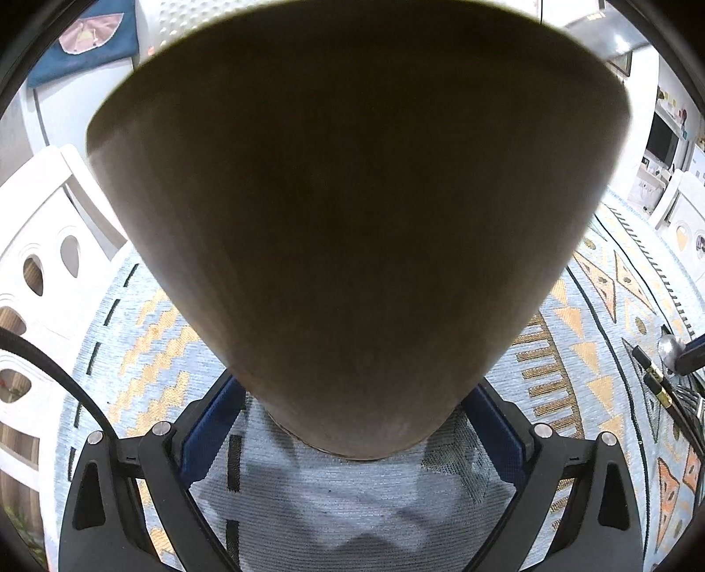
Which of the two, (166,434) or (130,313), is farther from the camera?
(130,313)

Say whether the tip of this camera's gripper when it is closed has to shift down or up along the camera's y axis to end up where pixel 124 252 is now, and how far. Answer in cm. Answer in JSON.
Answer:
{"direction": "up", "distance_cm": 7.8}

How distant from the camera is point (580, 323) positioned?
13.1 centimetres

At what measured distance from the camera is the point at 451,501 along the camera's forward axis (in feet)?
0.269

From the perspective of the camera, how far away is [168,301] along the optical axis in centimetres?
15.8

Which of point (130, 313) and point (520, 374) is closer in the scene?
point (520, 374)

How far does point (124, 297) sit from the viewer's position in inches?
6.27

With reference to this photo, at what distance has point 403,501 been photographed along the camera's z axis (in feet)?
0.277

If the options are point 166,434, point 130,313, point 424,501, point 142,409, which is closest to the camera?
point 166,434

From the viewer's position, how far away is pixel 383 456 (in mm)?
92

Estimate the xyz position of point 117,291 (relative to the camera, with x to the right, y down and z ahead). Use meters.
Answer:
(-0.190, -0.004, 0.163)

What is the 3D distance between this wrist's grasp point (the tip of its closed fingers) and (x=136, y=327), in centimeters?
14.6

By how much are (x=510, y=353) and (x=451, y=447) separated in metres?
0.061

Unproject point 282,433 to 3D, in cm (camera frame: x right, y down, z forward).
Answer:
(-2.9, 6.0, 10.6)

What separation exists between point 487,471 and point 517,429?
0.133 feet

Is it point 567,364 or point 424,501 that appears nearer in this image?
point 424,501

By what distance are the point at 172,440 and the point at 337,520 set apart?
0.070 m

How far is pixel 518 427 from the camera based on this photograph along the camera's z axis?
0.067 meters

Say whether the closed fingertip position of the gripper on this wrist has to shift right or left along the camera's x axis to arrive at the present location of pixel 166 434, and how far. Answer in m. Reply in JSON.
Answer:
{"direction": "left", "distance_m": 0.057}

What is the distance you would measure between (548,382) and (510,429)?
6.8 centimetres

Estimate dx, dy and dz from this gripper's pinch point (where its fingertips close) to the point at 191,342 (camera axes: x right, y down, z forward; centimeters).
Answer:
(-9.1, -0.8, 0.7)

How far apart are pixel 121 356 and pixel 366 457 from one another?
6.38 inches

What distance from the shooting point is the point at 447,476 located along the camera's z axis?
3.53 inches

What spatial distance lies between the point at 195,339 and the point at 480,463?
0.162m

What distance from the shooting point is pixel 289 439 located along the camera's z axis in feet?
0.341

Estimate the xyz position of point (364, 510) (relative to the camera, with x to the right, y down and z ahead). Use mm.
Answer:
(6, 86, 83)

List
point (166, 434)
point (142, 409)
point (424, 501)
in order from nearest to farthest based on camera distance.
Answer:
point (166, 434) → point (424, 501) → point (142, 409)
